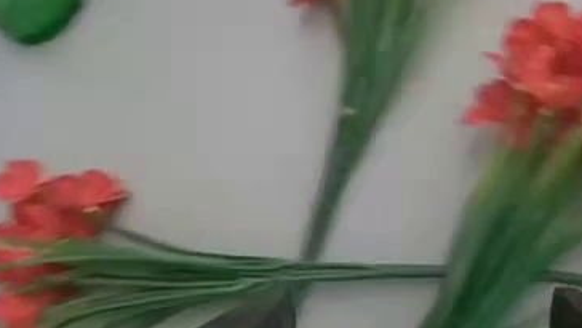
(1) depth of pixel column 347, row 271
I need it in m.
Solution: 0.219 metres.
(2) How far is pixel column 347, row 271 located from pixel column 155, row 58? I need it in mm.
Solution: 176 millimetres.
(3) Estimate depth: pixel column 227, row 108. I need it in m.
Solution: 0.284 metres.
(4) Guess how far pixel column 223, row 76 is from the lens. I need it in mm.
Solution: 294 millimetres.
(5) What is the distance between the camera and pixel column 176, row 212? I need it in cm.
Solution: 27.3 centimetres.
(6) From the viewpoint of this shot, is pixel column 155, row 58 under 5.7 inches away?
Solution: Nope.
